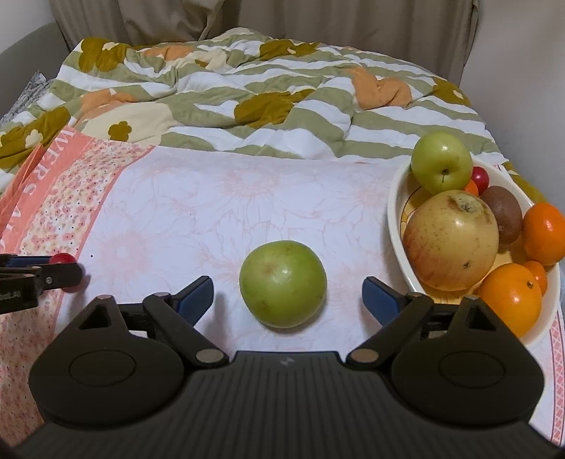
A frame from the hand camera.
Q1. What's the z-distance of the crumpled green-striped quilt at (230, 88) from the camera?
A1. The crumpled green-striped quilt at (230, 88) appears at a camera distance of 64.6 cm.

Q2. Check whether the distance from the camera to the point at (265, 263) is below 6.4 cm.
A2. no

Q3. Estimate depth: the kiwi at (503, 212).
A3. The camera is separated from the kiwi at (503, 212) by 17.0 cm.

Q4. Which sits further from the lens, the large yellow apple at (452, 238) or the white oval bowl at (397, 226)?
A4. Between the large yellow apple at (452, 238) and the white oval bowl at (397, 226), the one that lies farther from the camera is the white oval bowl.

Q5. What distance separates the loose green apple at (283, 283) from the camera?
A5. From the lens, the loose green apple at (283, 283) is about 13.6 cm away.

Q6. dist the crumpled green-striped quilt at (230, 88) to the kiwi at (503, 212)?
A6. The actual distance between the crumpled green-striped quilt at (230, 88) and the kiwi at (503, 212) is close to 67.8 cm.

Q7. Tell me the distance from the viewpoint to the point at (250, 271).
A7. The camera's distance to the point at (250, 271) comes out to 14.4 cm.

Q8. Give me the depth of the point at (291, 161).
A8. The camera's distance to the point at (291, 161) comes out to 27.4 cm.

